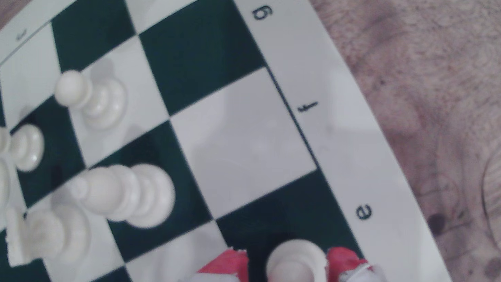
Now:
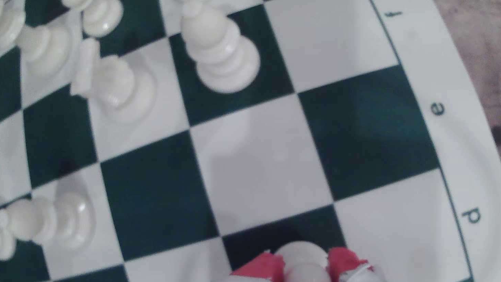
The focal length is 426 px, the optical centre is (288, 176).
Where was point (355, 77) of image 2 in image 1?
[270, 192]
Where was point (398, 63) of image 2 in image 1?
[316, 167]
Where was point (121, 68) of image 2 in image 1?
[47, 220]
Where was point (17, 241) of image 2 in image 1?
out of view
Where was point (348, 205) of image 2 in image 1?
out of view
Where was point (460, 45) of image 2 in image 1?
[387, 126]
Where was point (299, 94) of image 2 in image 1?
[216, 219]
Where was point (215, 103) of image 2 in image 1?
[140, 235]
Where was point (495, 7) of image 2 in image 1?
[430, 63]
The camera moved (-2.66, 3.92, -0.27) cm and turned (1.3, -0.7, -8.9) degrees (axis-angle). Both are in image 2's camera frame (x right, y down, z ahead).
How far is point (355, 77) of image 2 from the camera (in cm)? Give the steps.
Same point in image 1: (270, 192)
Lens distortion: small
Corrected for the turn = (270, 192) rotated by (-1.3, 0.7, 8.9) degrees = (272, 199)
Shift in y = 199 − 77 = 122 px
Pixels from centre = 199 − 176 = 23 px
Depth = (focal length × move down − pixels from centre × move ahead) / shift = (426 × 3.92 − 23 × (-0.27)) / 122 = (1669.92 − (-6.21)) / 122 = 1676.13 / 122 = 13.7 cm
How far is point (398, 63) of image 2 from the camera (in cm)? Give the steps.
Same point in image 1: (316, 167)
Lens distortion: too large to triangulate
Depth ≈ 13.3 cm
